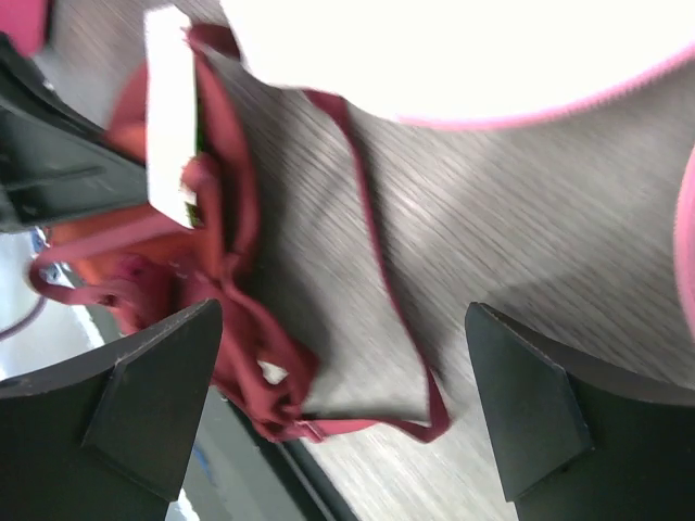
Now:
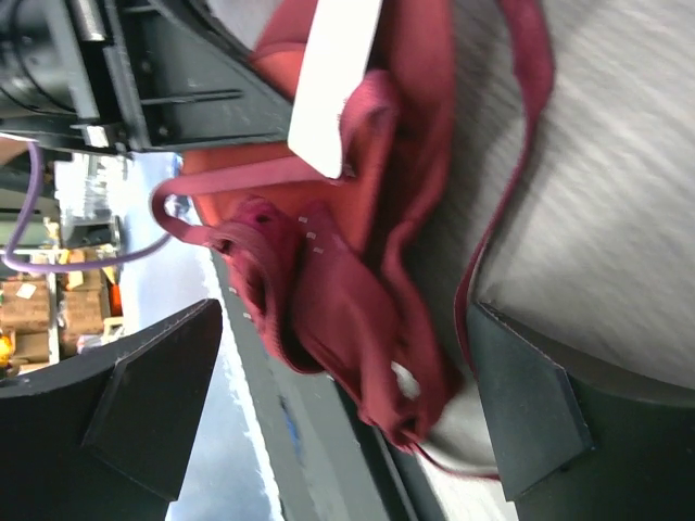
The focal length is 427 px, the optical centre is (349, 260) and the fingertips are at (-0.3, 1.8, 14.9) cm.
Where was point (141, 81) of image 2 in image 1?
[3, 172]
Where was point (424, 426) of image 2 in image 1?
[297, 398]
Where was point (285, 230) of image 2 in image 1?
[158, 277]
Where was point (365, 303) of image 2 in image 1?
[227, 320]
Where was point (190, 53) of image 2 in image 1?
[48, 142]
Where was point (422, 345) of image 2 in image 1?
[277, 341]
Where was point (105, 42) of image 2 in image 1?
out of view
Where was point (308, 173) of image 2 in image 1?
[172, 226]
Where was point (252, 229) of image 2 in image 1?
[130, 282]
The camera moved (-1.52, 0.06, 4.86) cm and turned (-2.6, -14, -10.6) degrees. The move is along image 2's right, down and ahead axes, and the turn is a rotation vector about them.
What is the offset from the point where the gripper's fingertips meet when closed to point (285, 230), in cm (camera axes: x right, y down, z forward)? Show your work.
Match in image 1: (158, 277)
Lens distortion: too large to triangulate
Depth by eye ≈ 16.3 cm
Right of the camera = (x − centre x) × depth / focal length = (285 − 349) × 16.3 / 427 = -2.4 cm
Down from the camera = (y − centre y) × depth / focal length = (230 − 260) × 16.3 / 427 = -1.1 cm
Offset = (right, down, depth) − fingertips = (-2.4, -1.1, 16.3) − (-0.3, 1.8, 14.9) = (-2.1, -2.9, 1.4) cm
Between the fingers? no
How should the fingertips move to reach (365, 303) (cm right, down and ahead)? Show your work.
Match in image 1: (227, 320)
Lens distortion: small
Corrected for the turn = (227, 320) rotated by (2.6, 14, 10.6) degrees = (328, 285)
Parallax in x = 328 − 365 = -37 px
Pixels from centre = 328 − 349 = -21 px
Depth = (focal length × move right − pixels from centre × move ahead) / parallax = (427 × (-1.52) − (-21) × 4.86) / (-37) = (-649.04 − (-102.06)) / (-37) = -546.98 / (-37) = 14.8 cm
Right of the camera = (x − centre x) × depth / focal length = (365 − 349) × 14.8 / 427 = 0.6 cm
Down from the camera = (y − centre y) × depth / focal length = (303 − 260) × 14.8 / 427 = 1.5 cm
Offset = (right, down, depth) − fingertips = (0.6, 1.5, 14.8) − (-0.3, 1.8, 14.9) = (0.9, -0.3, -0.1) cm
Between the fingers? yes
